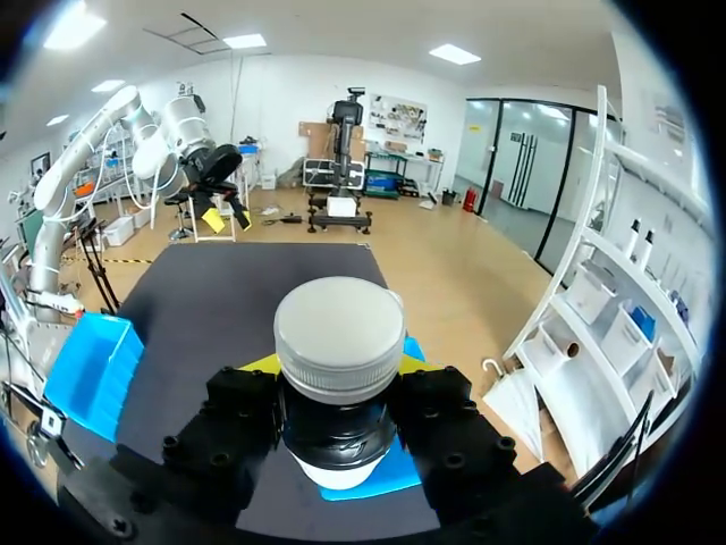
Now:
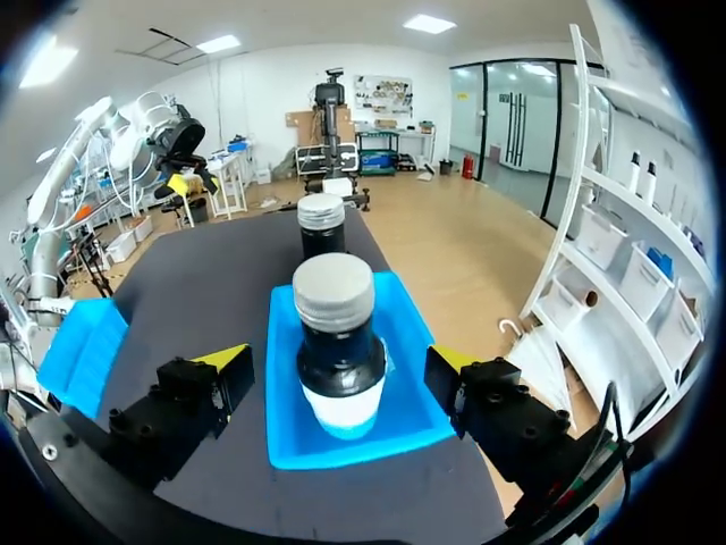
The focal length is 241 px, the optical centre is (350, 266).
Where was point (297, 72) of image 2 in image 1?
[317, 81]
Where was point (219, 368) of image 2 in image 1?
on the gripper
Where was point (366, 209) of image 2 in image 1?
[367, 232]
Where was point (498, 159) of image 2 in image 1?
[500, 194]
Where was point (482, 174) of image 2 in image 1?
[483, 209]
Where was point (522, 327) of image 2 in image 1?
[504, 368]
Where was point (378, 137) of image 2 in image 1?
[386, 160]
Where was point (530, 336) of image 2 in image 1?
[510, 377]
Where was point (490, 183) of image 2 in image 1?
[490, 218]
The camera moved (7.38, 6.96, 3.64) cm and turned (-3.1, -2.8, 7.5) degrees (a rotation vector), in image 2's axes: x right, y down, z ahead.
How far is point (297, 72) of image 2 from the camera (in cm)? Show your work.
Same point in image 1: (317, 81)
Lens distortion: too large to triangulate
Estimated depth ≈ 292.3 cm
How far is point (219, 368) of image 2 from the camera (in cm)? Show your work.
Same point in image 1: it moves with the camera, so can't triangulate
Estimated depth ≈ 7.4 cm
